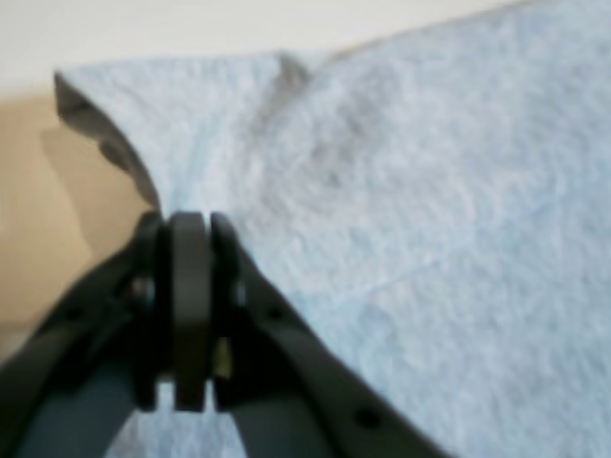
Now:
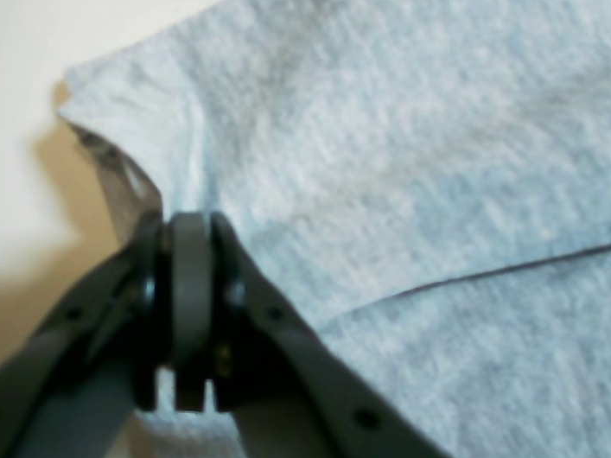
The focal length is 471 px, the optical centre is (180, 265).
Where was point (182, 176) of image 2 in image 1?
moved
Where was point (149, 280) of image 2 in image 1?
on the gripper
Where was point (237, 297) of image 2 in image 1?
on the gripper
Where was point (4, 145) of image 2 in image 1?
out of view
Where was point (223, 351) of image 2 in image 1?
on the gripper
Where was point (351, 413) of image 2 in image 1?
on the gripper
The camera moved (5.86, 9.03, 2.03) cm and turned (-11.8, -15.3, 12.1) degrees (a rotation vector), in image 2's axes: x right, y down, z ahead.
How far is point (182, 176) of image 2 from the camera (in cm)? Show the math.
Match in image 1: it moved, so can't triangulate
Depth ≈ 13.8 cm
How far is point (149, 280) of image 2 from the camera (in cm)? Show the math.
Match in image 1: it moves with the camera, so can't triangulate
Depth ≈ 9.9 cm
